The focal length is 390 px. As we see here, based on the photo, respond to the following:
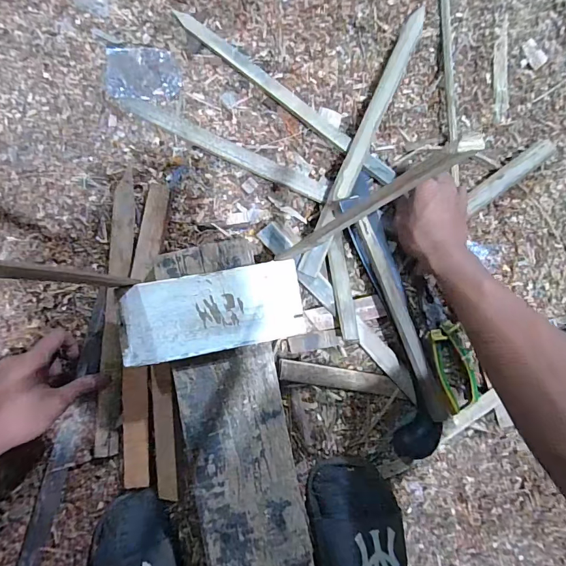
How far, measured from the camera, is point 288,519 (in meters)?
0.443

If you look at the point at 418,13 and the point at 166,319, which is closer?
the point at 166,319

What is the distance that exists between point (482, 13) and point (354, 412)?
591 millimetres

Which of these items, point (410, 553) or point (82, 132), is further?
point (410, 553)

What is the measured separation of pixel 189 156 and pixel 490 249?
1.383 feet

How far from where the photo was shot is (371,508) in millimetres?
480

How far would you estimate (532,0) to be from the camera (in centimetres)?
56.1

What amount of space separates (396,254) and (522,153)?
0.228 metres

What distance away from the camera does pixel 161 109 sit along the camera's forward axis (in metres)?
0.500

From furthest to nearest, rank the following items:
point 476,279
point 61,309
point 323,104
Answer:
point 323,104 > point 61,309 > point 476,279

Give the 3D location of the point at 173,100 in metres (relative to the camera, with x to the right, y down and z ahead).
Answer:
(-0.143, -0.240, 0.504)

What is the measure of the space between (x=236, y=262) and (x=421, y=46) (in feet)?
1.319

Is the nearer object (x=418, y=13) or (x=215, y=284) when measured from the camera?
(x=215, y=284)

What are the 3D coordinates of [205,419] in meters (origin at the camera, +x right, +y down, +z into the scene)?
(-0.086, 0.152, 0.439)

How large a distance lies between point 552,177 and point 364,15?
1.144 ft

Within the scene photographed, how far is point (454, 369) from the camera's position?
509mm

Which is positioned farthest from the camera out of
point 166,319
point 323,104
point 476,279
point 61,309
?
point 323,104

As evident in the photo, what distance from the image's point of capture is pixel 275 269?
443 mm

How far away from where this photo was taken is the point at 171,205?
496mm

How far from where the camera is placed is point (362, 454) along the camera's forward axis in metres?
0.505

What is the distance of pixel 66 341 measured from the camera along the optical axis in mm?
473

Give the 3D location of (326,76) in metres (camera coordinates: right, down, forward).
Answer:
(0.060, -0.286, 0.521)

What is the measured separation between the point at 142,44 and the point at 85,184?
0.200 metres
